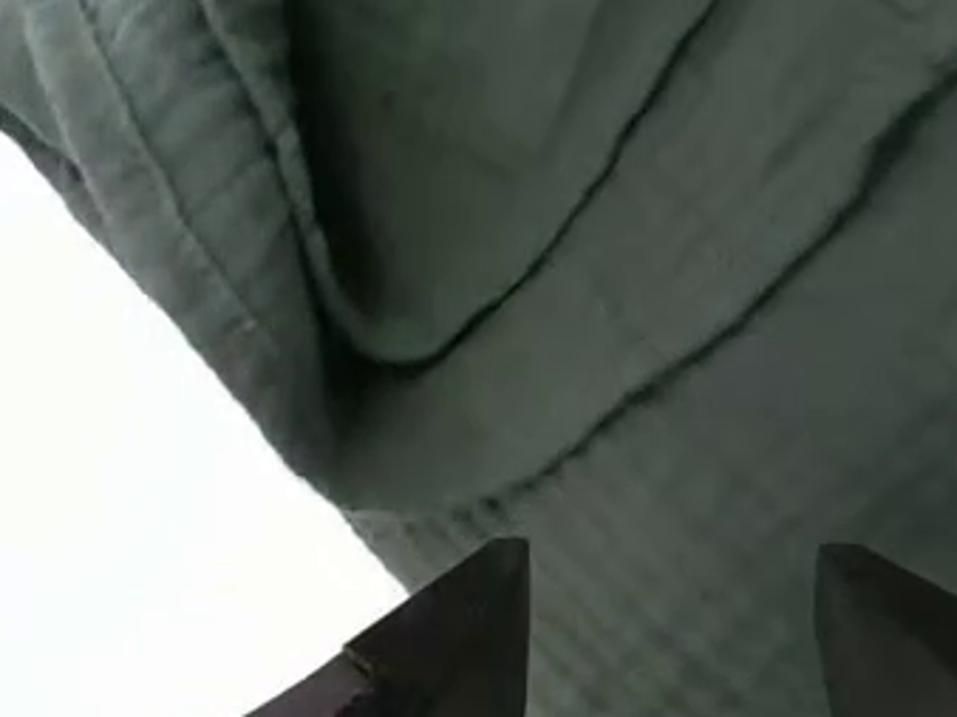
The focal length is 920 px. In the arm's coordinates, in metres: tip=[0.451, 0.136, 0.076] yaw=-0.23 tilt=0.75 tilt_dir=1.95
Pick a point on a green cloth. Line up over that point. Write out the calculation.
Green cloth: at (706, 239)
Spot straight below the gripper: (755, 594)
Gap right in the image ≈ -0.005 m
Gap up in the image ≈ 0.055 m
Image right, in the arm's axes = (cos(yaw), sin(yaw)) = (cos(-0.23), sin(-0.23)) = (0.974, -0.228)
Image up, in the arm's axes = (-sin(yaw), cos(yaw)) = (0.228, 0.974)
Move = gap right × image right + gap up × image up = -0.005 × (0.974, -0.228) + 0.055 × (0.228, 0.974) = (0.008, 0.055) m
Goal = tip + move = (0.451, 0.136) + (0.008, 0.055) = (0.459, 0.191) m
Distance to move = √(0.008² + 0.055²) = 0.056 m
Lined up to begin with (within 0.02 m)? 0.056 ≥ 0.02, so no
